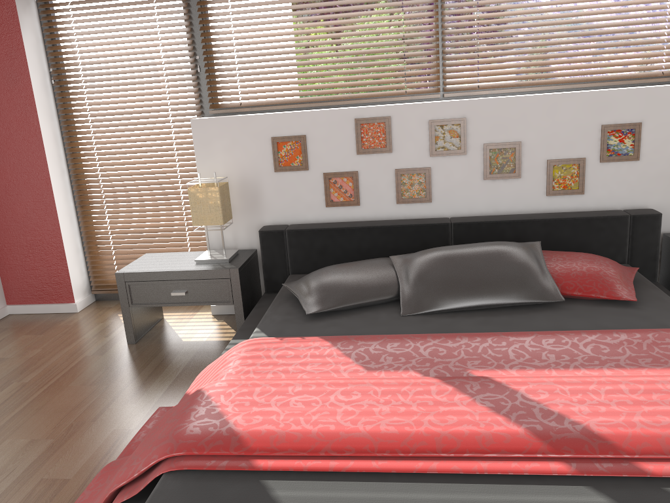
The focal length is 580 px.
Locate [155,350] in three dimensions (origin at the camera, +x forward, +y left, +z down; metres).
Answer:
(3.17, 0.98, 0.54)

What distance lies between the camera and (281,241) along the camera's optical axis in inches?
129

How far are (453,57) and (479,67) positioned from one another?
0.17 metres

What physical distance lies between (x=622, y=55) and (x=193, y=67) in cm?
249

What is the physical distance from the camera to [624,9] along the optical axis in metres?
3.19

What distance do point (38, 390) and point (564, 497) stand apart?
8.02 feet

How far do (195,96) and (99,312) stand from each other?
61.1 inches

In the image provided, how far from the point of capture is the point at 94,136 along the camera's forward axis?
12.3ft

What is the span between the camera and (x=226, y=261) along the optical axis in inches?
127

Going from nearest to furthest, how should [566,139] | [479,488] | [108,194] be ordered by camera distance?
[479,488] < [566,139] < [108,194]

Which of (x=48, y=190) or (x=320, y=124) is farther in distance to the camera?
(x=48, y=190)

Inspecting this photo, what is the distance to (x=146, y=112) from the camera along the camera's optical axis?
12.0 ft

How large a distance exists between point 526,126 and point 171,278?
209 centimetres

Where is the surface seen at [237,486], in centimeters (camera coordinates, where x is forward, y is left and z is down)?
(152, 26, 61)

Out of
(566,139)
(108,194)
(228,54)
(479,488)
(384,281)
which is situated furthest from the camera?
(108,194)

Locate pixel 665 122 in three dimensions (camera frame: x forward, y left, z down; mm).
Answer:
(3055, -1738, -680)

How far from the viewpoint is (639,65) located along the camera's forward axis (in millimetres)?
3305

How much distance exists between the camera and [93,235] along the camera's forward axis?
12.8ft

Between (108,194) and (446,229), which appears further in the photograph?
(108,194)

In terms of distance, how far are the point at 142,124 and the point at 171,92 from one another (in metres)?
0.28

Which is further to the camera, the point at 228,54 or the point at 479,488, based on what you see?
the point at 228,54

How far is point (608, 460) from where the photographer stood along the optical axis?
1.48 metres

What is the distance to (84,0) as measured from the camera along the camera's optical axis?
11.6 feet
